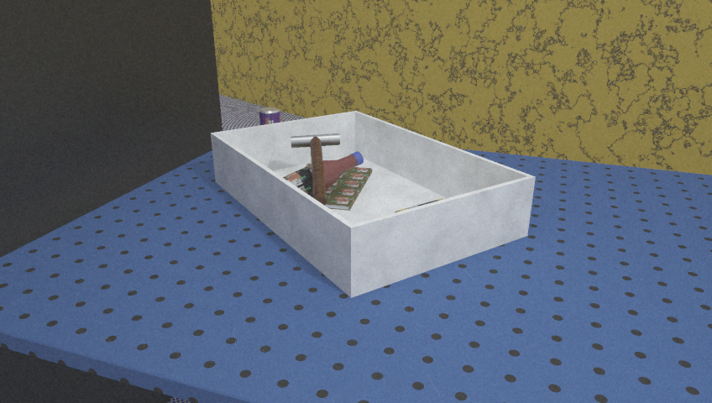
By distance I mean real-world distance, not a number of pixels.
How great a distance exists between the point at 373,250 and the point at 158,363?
13.42 inches

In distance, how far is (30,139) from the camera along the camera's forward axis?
1.160 meters

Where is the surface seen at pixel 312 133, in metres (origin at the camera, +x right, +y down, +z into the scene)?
(-0.110, -0.172, 1.420)

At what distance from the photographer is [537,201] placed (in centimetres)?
121.9

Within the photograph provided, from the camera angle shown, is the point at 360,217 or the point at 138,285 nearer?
the point at 138,285

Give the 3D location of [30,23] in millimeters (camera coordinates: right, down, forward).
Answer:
(-656, -360, 1124)

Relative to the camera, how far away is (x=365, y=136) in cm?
145.3

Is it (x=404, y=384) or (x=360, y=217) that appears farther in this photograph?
(x=360, y=217)

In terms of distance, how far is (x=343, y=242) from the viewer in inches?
33.29

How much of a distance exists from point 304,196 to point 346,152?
582mm

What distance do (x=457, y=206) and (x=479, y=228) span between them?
81 mm

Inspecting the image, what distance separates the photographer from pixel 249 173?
112.2 centimetres

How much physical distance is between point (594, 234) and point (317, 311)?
0.577 metres

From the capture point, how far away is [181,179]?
1.343 meters

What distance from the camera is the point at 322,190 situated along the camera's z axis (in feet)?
3.405

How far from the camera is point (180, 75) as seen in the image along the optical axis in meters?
1.595

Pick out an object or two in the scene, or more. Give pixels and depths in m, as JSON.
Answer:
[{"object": "hammer", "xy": [316, 159], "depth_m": 1.148}]
